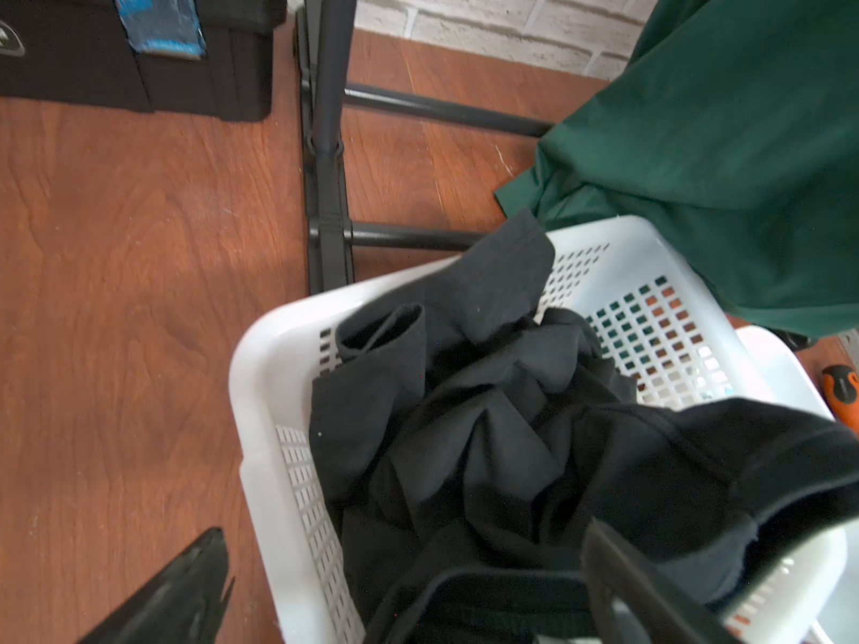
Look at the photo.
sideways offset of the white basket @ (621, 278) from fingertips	right by 0.190 metres
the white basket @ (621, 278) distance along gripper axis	0.245 metres
